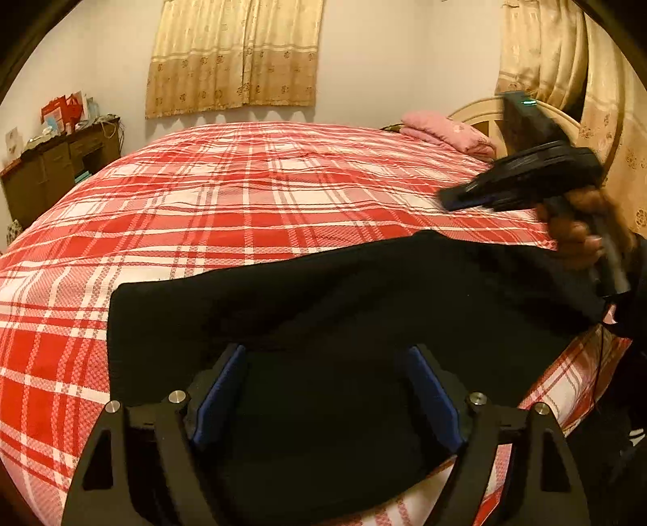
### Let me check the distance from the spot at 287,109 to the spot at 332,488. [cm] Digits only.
235.8

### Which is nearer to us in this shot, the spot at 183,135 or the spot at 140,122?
spot at 183,135

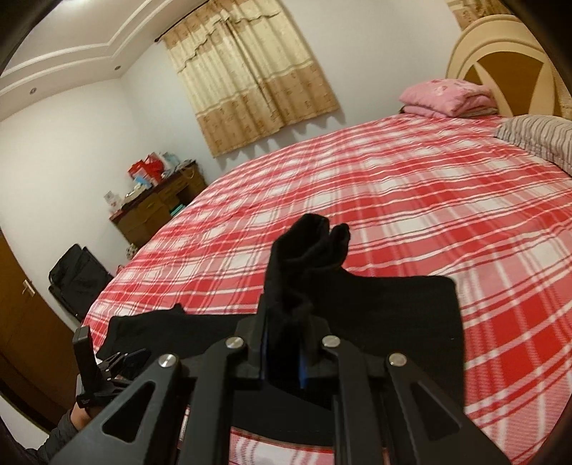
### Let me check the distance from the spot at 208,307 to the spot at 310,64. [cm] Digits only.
212.6

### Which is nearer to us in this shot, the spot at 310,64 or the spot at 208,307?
spot at 208,307

